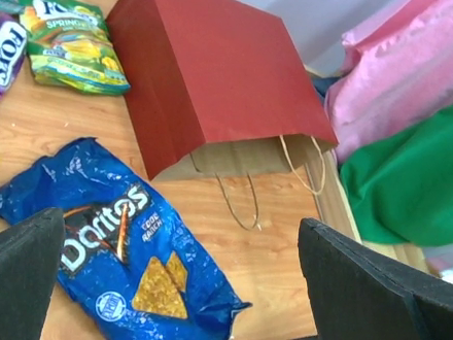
Tapping the green packet at pixel (70,48) on its left edge sends it which way, toward the centre or away from the centre of the image?
[A] toward the centre
[B] away from the centre
A

After turning this image 90 degrees to the left, is the green packet at pixel (70,48) in the top or bottom half?
[A] bottom
[B] top
A

